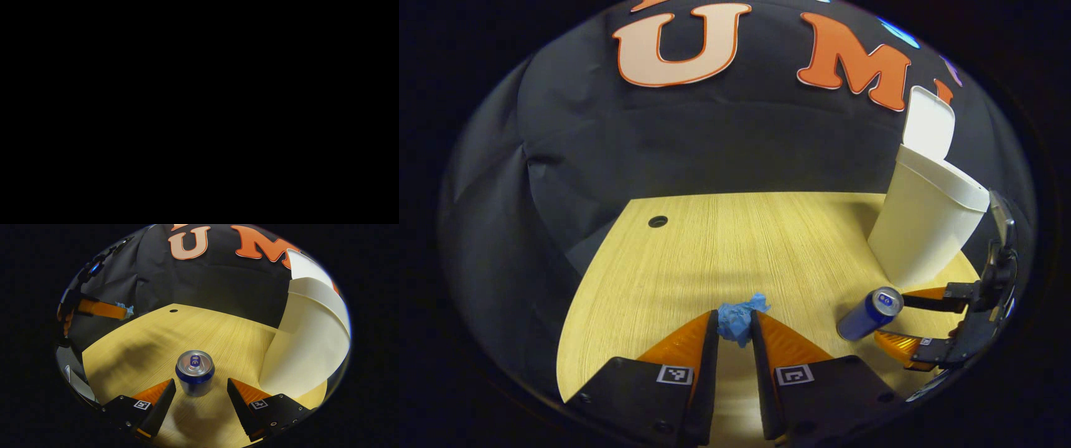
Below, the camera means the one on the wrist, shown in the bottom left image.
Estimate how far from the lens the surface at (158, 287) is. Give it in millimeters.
About 518 millimeters.
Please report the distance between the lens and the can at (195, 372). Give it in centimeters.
About 12.8 centimeters.
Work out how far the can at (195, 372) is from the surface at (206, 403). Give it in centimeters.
About 11.1 centimeters.
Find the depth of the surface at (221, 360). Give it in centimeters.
About 26.9 centimeters.
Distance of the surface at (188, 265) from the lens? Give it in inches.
About 14.9 inches.
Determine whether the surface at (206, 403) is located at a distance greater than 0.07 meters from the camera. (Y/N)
Y.
